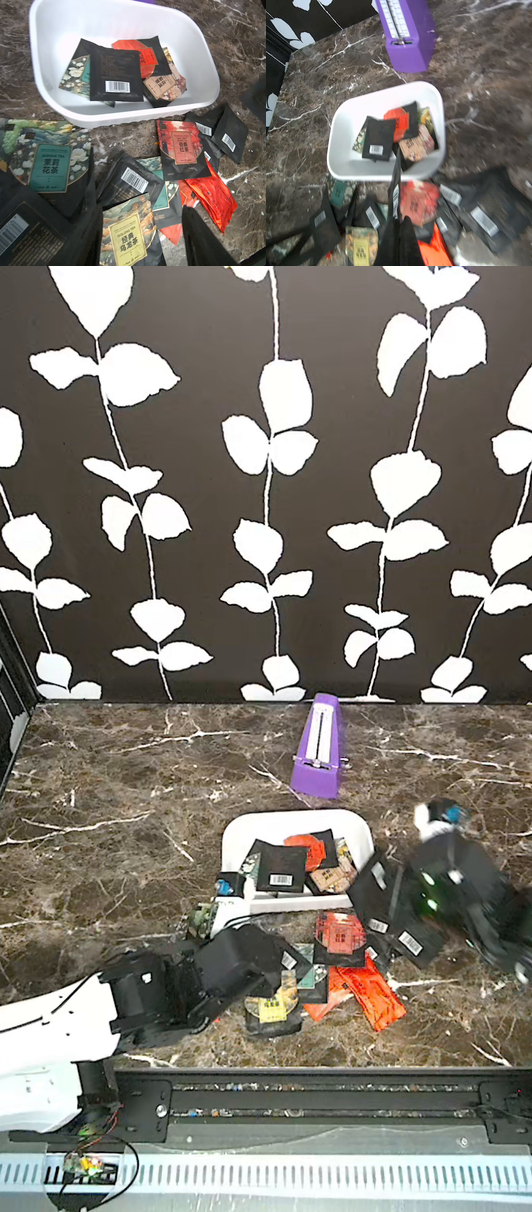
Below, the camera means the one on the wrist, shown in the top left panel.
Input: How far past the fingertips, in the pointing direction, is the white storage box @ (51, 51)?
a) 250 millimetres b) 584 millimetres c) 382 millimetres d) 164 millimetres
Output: d
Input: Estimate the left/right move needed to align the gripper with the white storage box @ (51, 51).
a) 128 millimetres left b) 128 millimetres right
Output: a
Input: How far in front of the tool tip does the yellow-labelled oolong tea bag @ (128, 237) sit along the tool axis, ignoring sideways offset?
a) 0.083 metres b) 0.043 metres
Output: b
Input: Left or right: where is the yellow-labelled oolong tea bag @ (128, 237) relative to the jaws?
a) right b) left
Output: b
